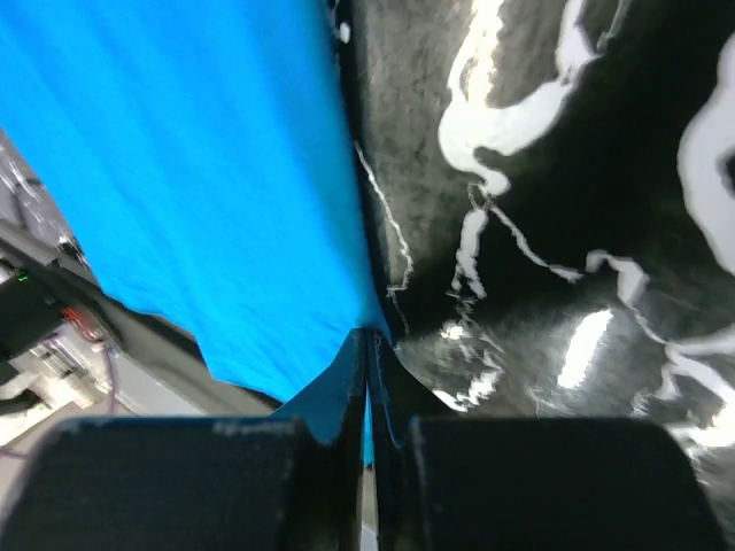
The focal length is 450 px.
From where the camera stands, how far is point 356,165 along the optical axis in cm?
10.6

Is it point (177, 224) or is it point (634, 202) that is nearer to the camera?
point (634, 202)

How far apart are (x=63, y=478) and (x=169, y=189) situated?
145 mm

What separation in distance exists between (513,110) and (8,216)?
1.403 ft

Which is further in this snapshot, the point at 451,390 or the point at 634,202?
the point at 451,390

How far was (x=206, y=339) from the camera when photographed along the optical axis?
0.235 meters

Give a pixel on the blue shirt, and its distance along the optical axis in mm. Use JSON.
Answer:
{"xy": [196, 172], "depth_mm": 140}

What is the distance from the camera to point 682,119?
63 millimetres

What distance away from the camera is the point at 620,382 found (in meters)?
0.103

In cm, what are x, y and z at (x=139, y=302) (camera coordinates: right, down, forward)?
(-13.8, 1.3, 26.6)

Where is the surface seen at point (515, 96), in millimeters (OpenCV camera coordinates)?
(24, -30, 74)

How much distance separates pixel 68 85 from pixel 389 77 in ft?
0.428

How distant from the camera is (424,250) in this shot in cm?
11.1

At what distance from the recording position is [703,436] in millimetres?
100

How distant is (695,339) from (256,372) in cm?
18.9

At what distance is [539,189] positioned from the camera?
0.272 ft

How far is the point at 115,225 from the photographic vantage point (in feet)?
0.696

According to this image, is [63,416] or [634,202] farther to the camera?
[63,416]
